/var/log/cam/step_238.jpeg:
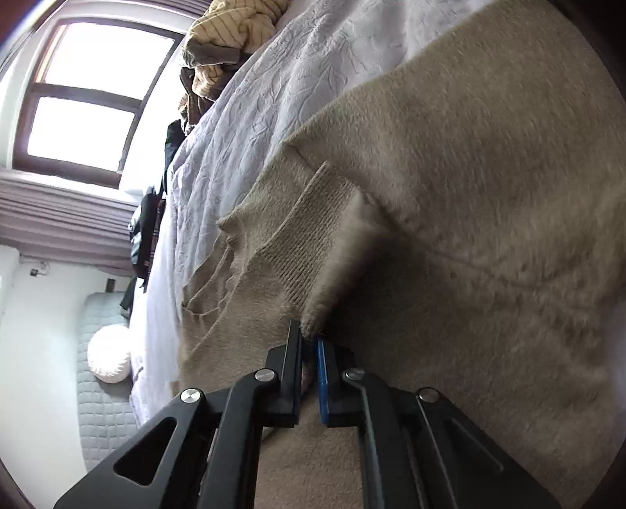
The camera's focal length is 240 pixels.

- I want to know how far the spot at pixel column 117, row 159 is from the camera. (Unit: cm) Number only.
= 132.1
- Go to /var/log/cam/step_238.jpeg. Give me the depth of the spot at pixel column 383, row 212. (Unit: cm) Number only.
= 9.2
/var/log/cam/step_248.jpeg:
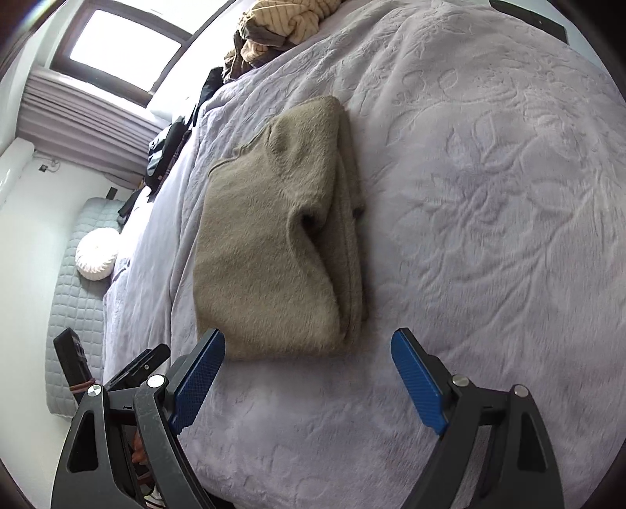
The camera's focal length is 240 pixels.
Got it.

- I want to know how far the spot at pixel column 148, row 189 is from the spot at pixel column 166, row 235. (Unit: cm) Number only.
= 67.6
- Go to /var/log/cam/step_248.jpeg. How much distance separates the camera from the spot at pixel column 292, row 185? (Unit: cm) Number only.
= 19.3
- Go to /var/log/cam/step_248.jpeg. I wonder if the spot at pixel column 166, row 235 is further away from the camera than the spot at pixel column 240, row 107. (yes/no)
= Yes
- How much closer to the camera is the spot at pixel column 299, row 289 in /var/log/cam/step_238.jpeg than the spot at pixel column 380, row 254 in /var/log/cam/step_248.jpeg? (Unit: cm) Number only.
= 2.5
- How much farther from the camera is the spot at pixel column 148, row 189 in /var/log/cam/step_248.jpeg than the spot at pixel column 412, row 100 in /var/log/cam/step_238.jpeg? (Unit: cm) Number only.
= 87.9
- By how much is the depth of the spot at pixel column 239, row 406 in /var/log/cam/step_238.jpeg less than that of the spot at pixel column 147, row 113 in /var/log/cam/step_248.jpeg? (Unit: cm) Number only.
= 125.1
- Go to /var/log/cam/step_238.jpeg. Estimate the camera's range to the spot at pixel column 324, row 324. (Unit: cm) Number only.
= 10.6
